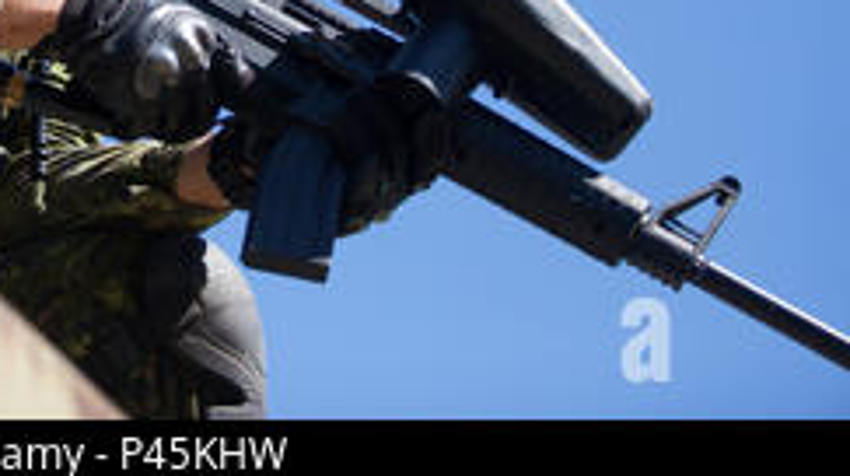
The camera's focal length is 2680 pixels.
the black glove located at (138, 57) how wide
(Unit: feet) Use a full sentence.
The width of the black glove located at (138, 57) is 0.3 ft.
